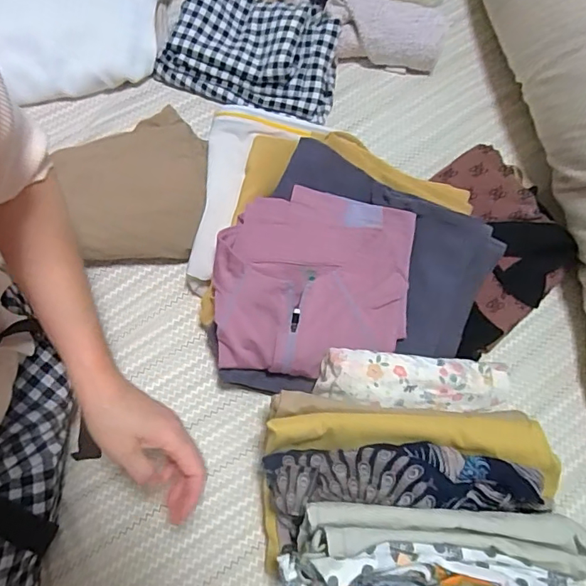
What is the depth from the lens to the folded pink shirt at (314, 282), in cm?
52.3
